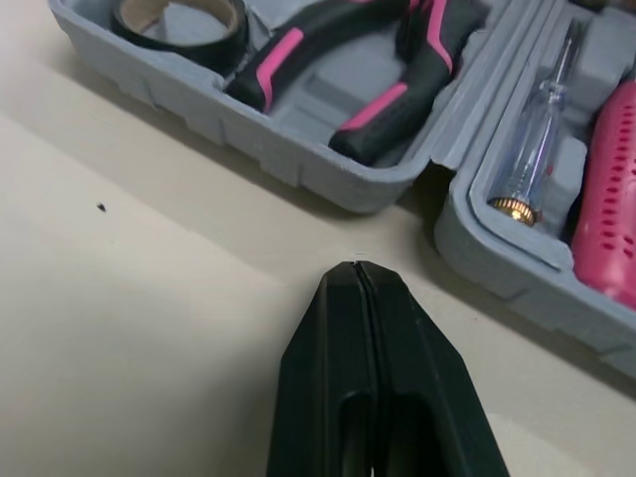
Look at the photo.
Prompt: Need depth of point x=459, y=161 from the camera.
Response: 104 millimetres

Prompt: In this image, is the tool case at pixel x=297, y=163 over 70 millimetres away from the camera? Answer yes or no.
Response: yes

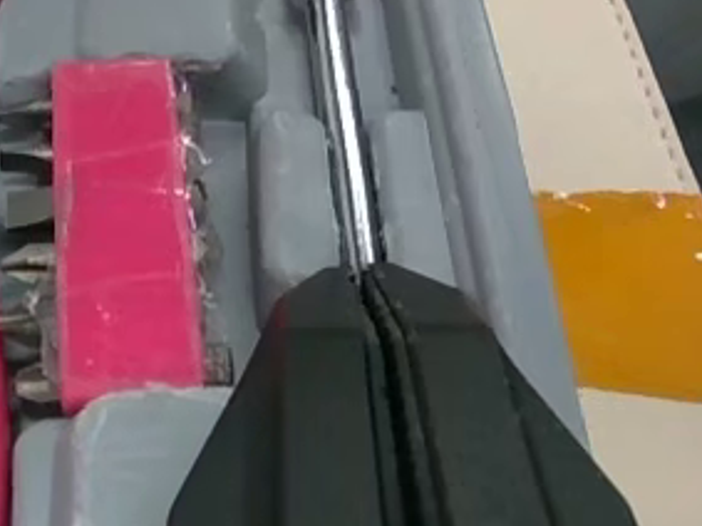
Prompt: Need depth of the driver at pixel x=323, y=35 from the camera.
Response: 141 millimetres

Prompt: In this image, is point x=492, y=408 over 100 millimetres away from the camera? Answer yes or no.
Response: no

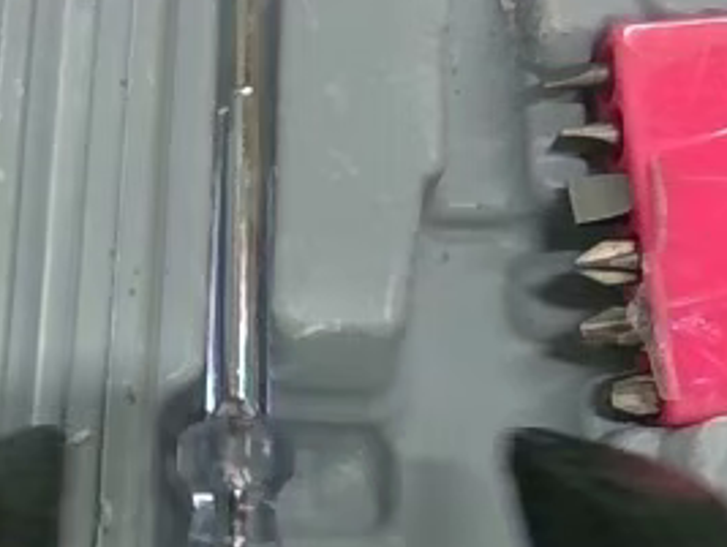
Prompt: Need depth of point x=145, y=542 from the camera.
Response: 112 millimetres

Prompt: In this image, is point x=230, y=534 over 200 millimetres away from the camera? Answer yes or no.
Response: no

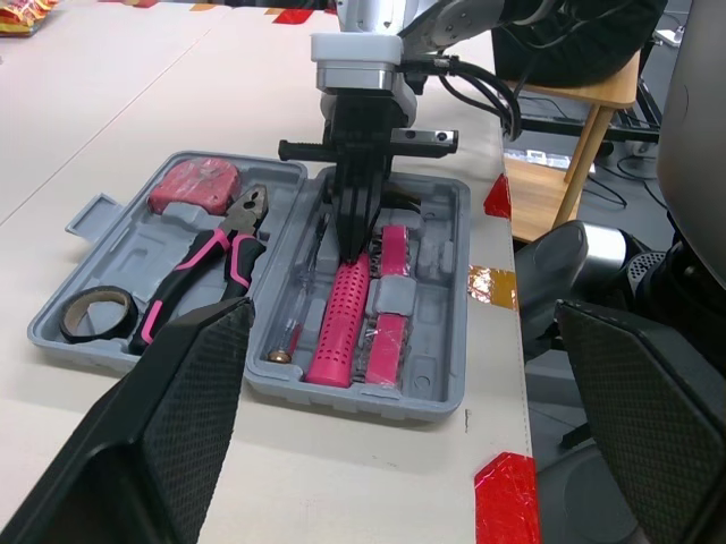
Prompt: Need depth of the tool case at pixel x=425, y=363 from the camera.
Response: 249 millimetres

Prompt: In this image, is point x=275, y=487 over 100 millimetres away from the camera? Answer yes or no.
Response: yes

